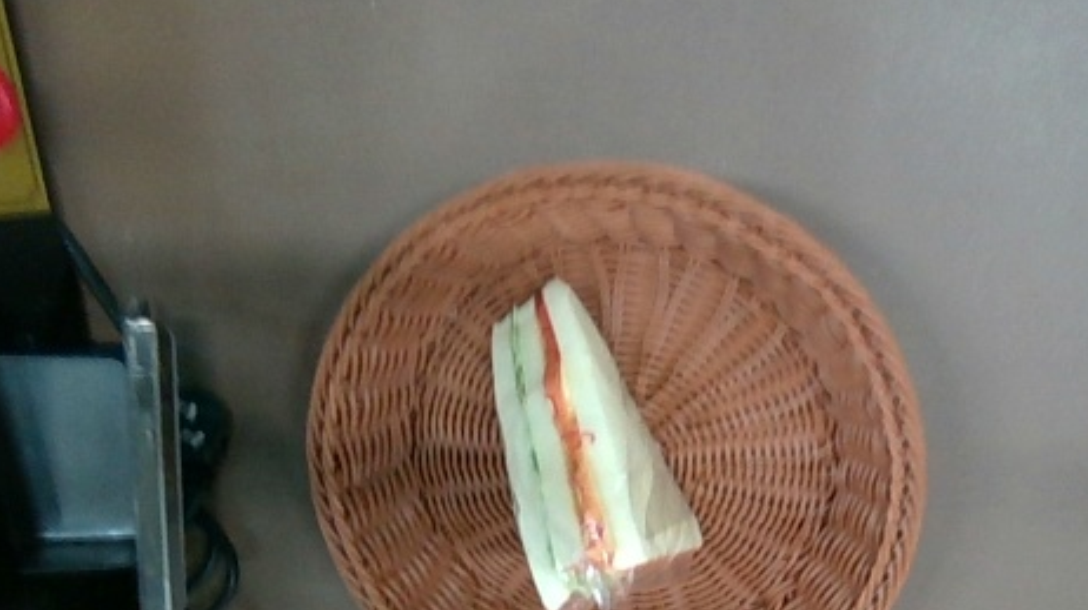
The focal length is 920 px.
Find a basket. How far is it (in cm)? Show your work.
Location: (761, 363)
Endpoints: (309, 455), (924, 455)
Apparent span = 924 - 309 = 615 px
Real span ≈ 28.9 cm
Depth = focal length * real span / apparent span = 920 * 28.9 / 615 = 43.2 cm
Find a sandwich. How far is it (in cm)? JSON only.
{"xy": [608, 524], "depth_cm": 36.5}
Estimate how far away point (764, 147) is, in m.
0.43
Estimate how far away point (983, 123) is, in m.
0.42
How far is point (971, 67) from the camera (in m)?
0.41
